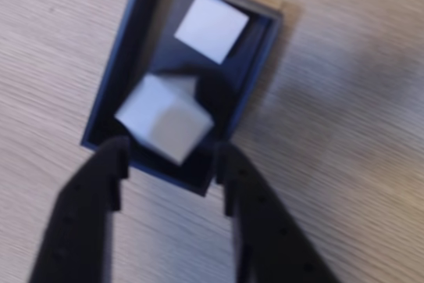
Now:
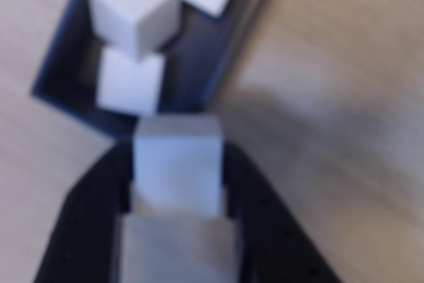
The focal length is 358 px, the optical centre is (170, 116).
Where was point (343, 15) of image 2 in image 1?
[344, 46]
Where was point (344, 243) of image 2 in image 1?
[357, 245]
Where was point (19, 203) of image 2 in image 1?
hidden
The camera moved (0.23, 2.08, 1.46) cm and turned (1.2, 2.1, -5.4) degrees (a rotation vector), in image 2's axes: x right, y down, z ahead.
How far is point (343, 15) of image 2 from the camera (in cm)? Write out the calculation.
Match in image 1: (344, 46)
Lens distortion: too large to triangulate
Estimated depth ≈ 12.8 cm
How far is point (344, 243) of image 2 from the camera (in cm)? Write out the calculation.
Match in image 1: (357, 245)
Lens distortion: too large to triangulate
Estimated depth ≈ 15.9 cm
